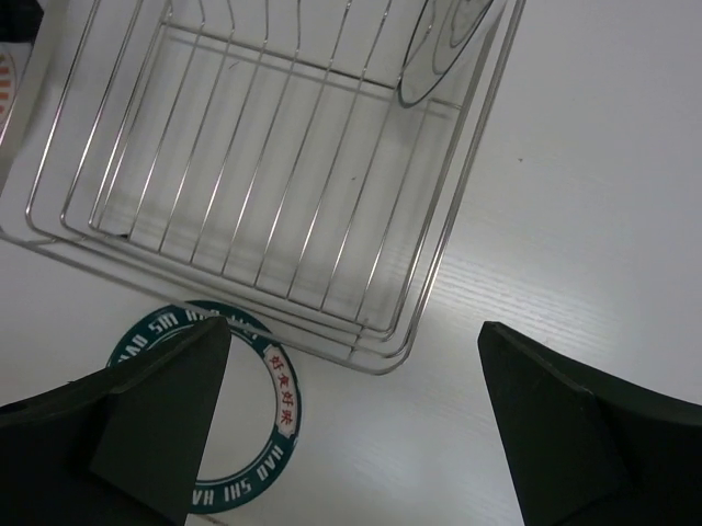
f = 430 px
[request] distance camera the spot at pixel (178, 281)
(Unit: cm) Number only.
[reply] 38.5
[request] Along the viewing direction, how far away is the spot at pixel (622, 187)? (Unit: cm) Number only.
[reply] 35.6
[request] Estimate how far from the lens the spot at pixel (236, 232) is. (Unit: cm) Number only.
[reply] 38.2
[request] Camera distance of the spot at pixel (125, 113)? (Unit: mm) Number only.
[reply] 396
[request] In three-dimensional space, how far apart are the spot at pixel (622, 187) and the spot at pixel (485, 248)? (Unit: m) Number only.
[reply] 0.124
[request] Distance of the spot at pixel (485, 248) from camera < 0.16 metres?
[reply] No.
